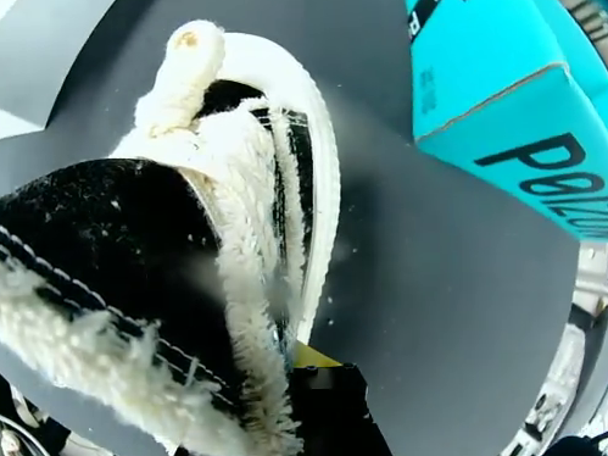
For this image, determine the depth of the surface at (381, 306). The surface at (381, 306) sits about 19.4cm away.
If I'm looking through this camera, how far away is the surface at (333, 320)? I'd say 18.9cm.
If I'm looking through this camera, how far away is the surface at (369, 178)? Estimated at 19.5cm.
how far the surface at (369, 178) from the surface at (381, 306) Best guess: 10.2cm.
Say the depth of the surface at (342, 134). The camera is 19.4cm from the surface at (342, 134).
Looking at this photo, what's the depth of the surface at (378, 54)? 20.2cm.
